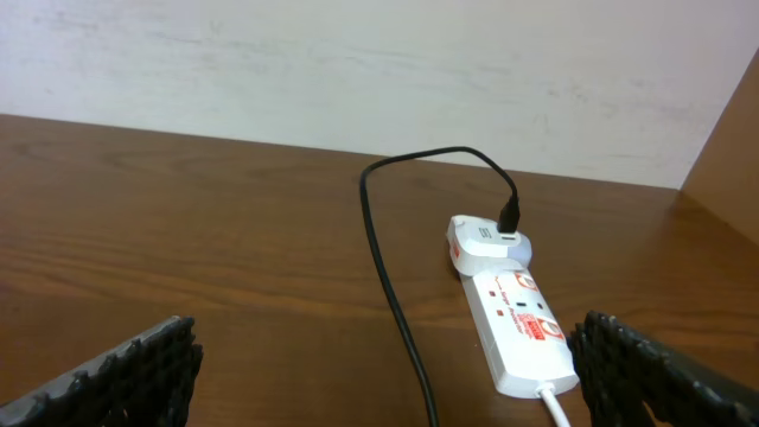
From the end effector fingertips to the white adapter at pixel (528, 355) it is 9.1 inches.
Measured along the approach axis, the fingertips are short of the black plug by 10.4 inches.
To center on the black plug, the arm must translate right.
